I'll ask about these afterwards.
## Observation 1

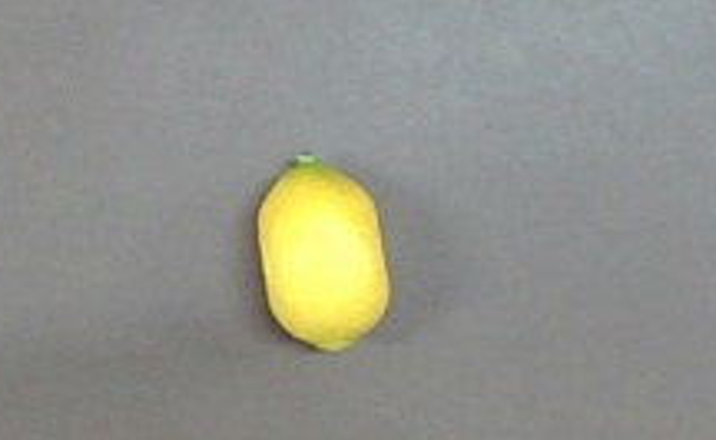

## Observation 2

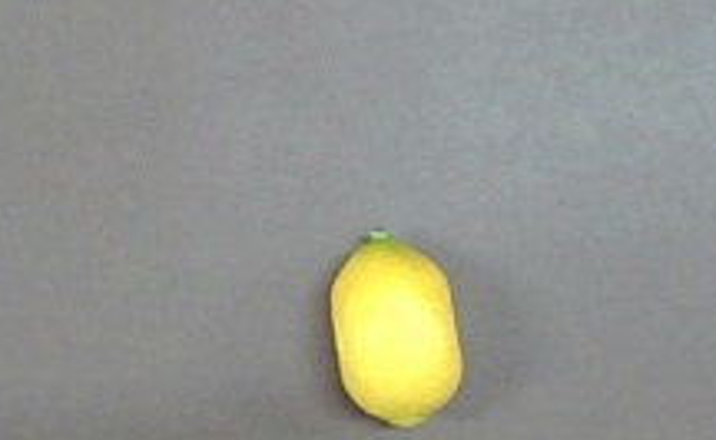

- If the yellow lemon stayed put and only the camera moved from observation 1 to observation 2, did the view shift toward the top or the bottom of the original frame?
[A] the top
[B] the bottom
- [A] the top
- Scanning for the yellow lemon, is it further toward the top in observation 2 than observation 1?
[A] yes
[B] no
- [B] no
